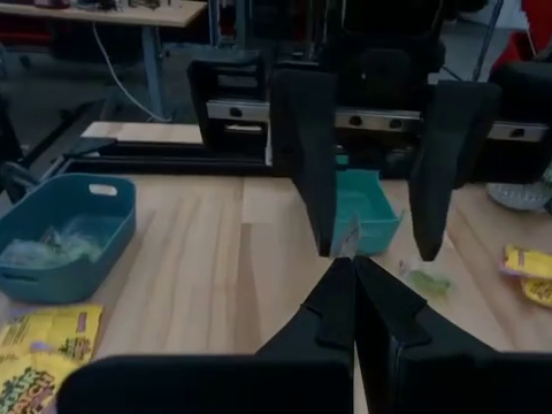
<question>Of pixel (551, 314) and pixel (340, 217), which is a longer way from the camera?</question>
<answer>Pixel (340, 217), I'd say.</answer>
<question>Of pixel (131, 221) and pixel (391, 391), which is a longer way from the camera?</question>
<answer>Pixel (131, 221), I'd say.</answer>
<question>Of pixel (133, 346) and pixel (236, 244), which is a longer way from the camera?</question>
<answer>Pixel (236, 244), I'd say.</answer>
